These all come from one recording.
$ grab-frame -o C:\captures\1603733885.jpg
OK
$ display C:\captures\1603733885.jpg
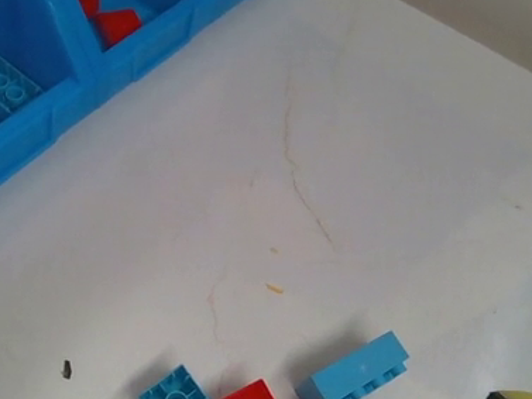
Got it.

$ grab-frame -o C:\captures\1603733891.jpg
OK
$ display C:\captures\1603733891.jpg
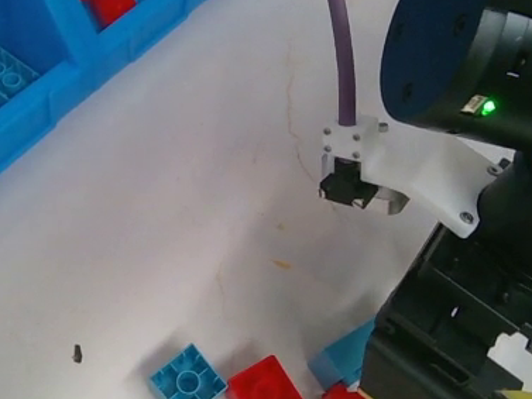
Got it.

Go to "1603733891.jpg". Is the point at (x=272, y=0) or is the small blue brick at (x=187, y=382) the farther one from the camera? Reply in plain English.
That would be the point at (x=272, y=0).
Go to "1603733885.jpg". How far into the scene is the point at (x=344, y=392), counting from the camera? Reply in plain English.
32.0 cm, roughly.
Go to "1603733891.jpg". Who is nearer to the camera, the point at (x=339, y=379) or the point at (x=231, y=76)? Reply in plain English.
I'd say the point at (x=339, y=379).
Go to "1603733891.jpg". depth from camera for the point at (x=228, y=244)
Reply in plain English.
About 37.6 cm.
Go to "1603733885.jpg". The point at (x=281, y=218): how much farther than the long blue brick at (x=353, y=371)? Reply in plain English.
The point at (x=281, y=218) is farther by 8.6 cm.
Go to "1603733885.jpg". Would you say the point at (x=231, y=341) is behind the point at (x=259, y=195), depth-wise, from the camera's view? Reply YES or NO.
NO
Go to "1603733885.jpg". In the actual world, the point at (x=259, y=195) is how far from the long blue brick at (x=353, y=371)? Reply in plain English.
Approximately 15.0 cm.
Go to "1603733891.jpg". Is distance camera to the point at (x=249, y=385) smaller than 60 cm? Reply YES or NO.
YES
